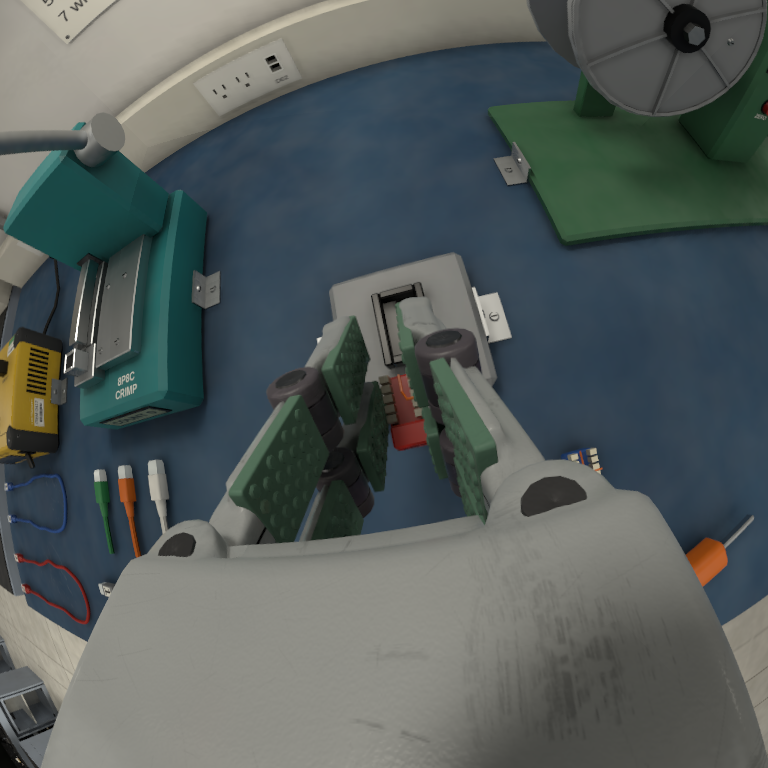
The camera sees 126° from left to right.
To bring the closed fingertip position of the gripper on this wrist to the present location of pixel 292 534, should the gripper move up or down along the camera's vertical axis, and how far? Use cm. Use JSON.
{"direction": "down", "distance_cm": 3.2}

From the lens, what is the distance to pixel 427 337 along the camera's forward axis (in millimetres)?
90

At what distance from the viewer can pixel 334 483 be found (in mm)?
98

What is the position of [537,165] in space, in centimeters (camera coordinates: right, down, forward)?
(11.8, -16.8, 21.5)

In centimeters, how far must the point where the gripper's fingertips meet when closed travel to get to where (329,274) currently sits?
15.0

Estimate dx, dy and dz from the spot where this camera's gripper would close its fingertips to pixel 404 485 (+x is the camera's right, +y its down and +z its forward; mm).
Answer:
(9, 62, 81)

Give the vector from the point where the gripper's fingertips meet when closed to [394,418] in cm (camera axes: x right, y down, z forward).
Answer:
(0.1, 1.4, 1.7)

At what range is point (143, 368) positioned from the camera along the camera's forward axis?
21.4cm

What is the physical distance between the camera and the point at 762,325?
0.533 ft

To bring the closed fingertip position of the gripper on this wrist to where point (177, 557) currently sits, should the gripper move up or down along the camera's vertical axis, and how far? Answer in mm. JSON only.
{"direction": "down", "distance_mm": 27}

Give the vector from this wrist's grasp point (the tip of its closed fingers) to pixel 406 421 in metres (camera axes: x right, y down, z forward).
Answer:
(0.007, 0.016, 0.022)

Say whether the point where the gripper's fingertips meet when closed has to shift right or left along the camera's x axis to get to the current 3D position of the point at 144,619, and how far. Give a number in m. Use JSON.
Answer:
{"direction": "left", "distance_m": 0.035}

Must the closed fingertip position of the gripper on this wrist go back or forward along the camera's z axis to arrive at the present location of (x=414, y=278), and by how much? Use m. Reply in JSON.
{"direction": "forward", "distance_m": 0.082}

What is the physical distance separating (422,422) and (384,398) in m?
0.019

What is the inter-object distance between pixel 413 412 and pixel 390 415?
11 millimetres

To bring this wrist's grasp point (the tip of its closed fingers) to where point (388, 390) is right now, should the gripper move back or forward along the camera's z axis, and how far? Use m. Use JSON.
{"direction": "forward", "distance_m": 0.019}

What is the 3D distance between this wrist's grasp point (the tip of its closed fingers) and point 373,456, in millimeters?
29

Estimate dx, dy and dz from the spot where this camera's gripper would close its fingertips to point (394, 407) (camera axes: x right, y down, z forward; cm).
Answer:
(0.1, 0.9, 1.8)

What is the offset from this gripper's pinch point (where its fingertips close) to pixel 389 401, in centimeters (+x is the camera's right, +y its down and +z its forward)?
(-0.1, 0.7, 1.8)

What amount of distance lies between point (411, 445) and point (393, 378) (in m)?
0.032
